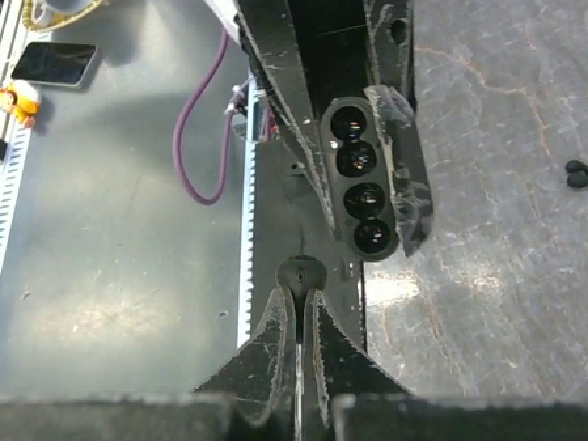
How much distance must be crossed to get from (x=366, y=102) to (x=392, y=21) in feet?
0.108

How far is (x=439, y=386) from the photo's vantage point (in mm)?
433

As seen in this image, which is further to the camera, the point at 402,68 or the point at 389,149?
the point at 402,68

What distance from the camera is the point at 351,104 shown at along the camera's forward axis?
207mm

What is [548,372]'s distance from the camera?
408 mm

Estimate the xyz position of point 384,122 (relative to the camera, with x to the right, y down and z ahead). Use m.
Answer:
(0.033, -0.036, 0.185)

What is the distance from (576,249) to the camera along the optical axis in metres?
0.434

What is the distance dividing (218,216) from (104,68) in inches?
12.53

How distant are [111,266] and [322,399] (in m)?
0.567

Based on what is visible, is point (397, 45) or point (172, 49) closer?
point (397, 45)

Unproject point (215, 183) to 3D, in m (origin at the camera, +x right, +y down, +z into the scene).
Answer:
(-0.089, -0.042, 0.587)

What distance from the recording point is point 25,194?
69.2 centimetres

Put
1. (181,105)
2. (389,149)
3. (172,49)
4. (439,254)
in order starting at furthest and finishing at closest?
(172,49), (181,105), (439,254), (389,149)

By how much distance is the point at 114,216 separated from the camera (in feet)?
2.047

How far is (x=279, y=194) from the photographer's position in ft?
1.819

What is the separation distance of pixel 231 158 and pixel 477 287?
12.02 inches

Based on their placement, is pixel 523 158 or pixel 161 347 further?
pixel 161 347

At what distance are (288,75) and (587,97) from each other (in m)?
0.393

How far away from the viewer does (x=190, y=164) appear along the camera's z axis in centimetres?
61.1

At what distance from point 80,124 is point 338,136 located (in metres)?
0.589

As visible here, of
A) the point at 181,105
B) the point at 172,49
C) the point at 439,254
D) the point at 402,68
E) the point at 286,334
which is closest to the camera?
the point at 286,334

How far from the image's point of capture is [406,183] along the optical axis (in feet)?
0.605

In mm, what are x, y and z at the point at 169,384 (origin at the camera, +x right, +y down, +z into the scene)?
(-126, 167, 519)
